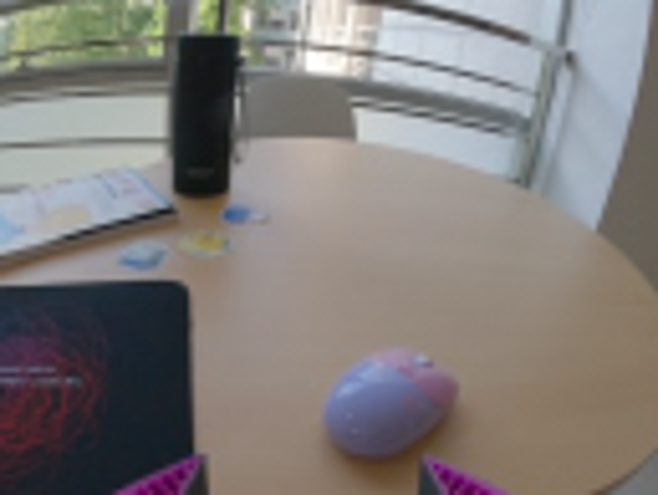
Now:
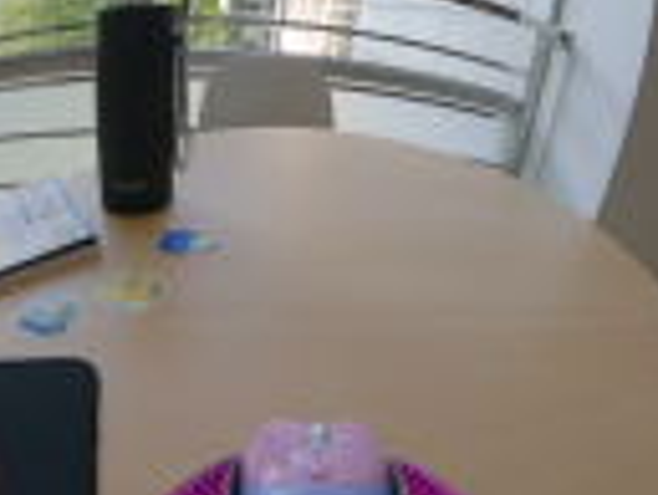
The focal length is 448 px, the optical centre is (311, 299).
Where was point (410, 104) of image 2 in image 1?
[427, 122]
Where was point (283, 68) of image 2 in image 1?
[311, 88]
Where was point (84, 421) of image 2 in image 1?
[180, 315]
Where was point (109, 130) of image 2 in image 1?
[182, 128]
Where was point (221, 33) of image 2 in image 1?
[248, 52]
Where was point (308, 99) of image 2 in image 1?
[334, 115]
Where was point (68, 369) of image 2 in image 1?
[166, 286]
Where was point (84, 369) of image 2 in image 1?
[178, 287]
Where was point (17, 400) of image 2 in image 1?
[125, 305]
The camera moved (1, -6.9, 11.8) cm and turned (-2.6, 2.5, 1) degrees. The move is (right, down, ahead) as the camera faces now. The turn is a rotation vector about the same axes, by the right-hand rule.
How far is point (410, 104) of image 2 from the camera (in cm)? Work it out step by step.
Match in image 1: (427, 122)
Lens distortion: too large to triangulate
Depth by eye ≈ 158.0 cm
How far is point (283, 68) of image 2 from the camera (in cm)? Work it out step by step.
Match in image 1: (311, 88)
Lens distortion: too large to triangulate
Depth by eye ≈ 103.3 cm
